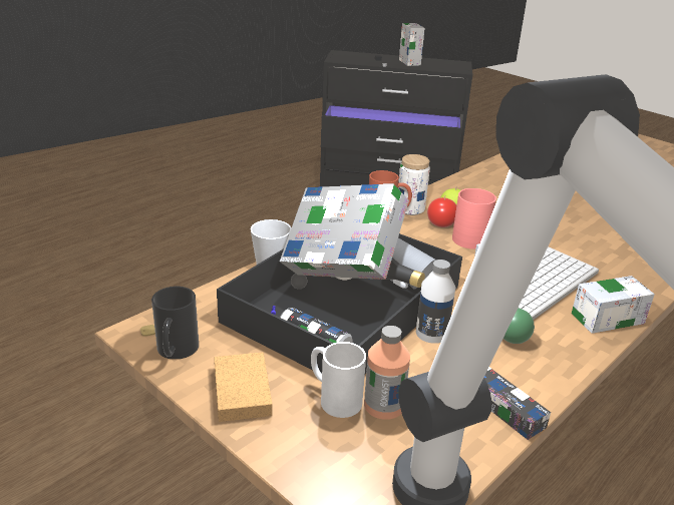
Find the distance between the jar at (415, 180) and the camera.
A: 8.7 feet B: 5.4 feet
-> B
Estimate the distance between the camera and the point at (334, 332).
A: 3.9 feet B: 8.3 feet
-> A
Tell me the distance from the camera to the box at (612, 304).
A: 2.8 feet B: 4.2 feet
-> B
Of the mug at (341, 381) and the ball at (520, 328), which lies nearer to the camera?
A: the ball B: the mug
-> B
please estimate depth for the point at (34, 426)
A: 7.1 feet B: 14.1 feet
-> A
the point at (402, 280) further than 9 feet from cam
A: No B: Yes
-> A
